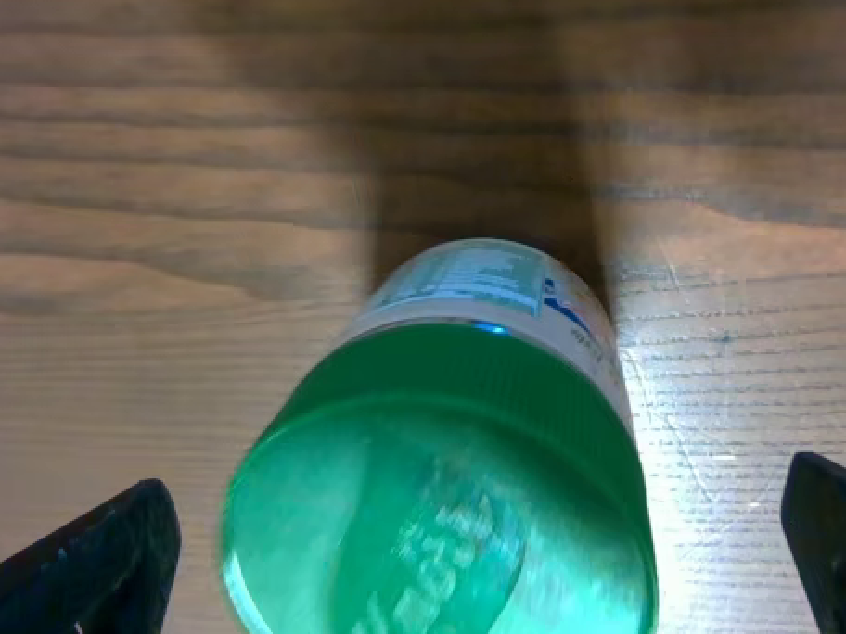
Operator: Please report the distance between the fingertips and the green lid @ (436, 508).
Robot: 0.016 meters.
